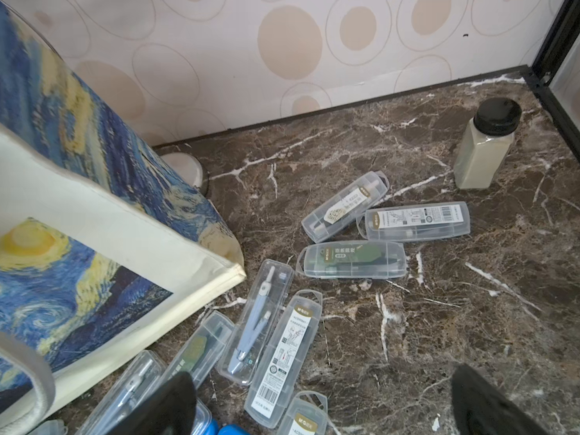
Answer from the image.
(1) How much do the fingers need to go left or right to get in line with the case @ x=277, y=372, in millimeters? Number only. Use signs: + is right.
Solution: -50
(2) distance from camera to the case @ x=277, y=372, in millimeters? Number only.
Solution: 288
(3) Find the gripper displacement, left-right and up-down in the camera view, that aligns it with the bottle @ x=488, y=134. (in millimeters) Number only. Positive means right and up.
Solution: (176, 51)
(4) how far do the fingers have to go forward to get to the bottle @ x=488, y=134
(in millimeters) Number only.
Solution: 234
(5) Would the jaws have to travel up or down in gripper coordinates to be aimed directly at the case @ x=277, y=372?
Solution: down
